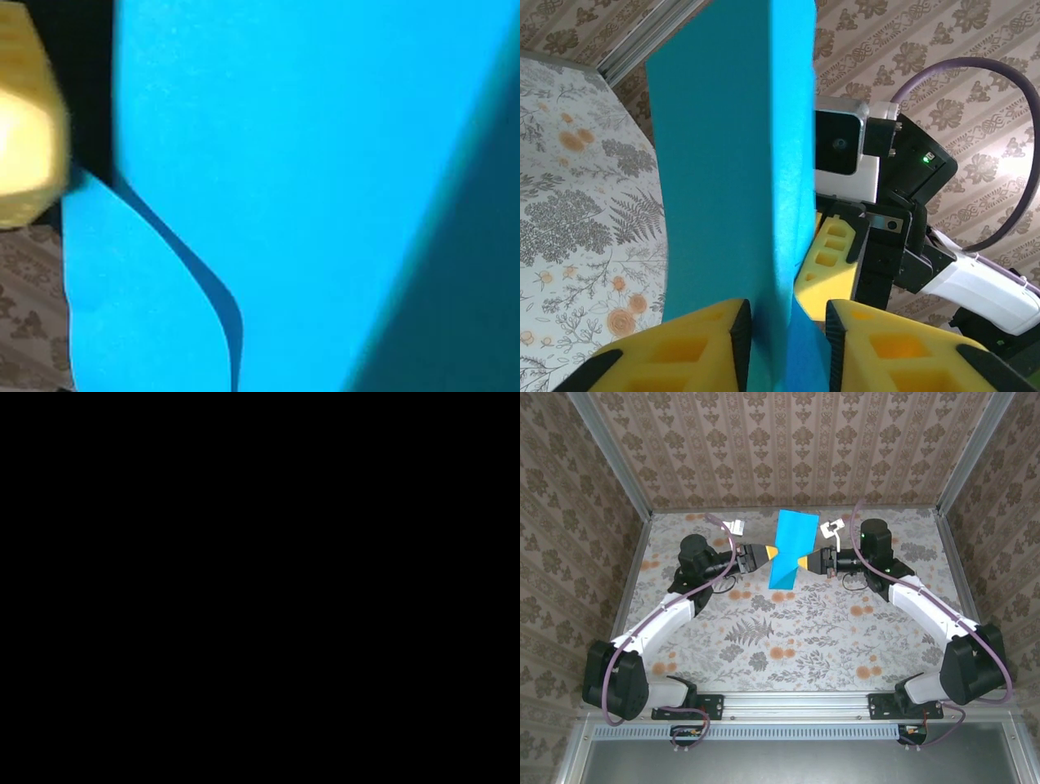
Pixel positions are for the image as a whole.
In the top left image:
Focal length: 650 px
Let me know the depth of the spot at (43, 83). (Unit: centimetres) Leave out the unit. 12.5
Which is farther away in this picture, the spot at (14, 324) or the spot at (15, 123)? spot at (14, 324)
Please compute the straight-line distance between the spot at (10, 81) and the spot at (14, 324). (Unit: centimetres) Leave out the unit. 74.9
Depth estimate for the spot at (83, 18), please. (Unit: centimetres) Leave out the unit. 18.6
What depth does the camera see the spot at (48, 164) at in centimetres? Leave out the unit. 11.9
What's the camera depth reading for the spot at (10, 81) in centimetres? Leave out the unit. 12.3
